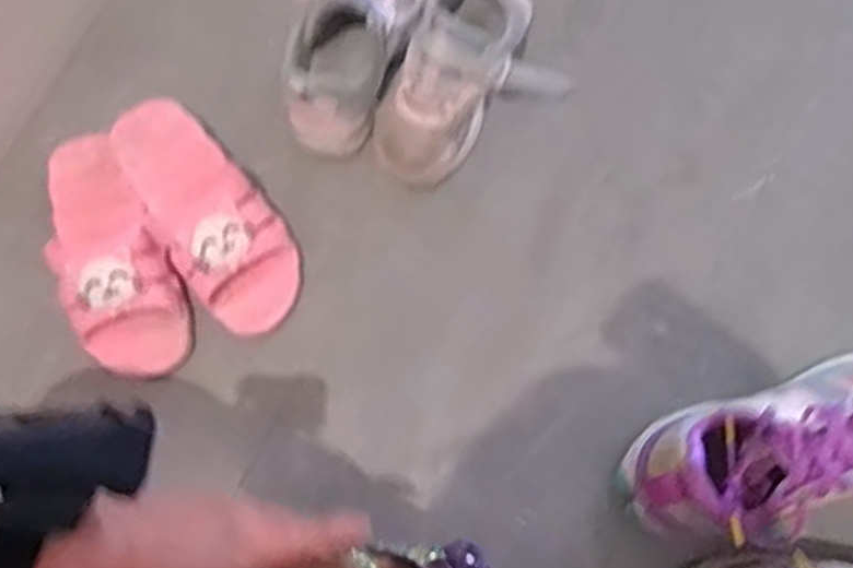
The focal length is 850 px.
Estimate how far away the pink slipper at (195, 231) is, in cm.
65.6
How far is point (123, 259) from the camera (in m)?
0.625
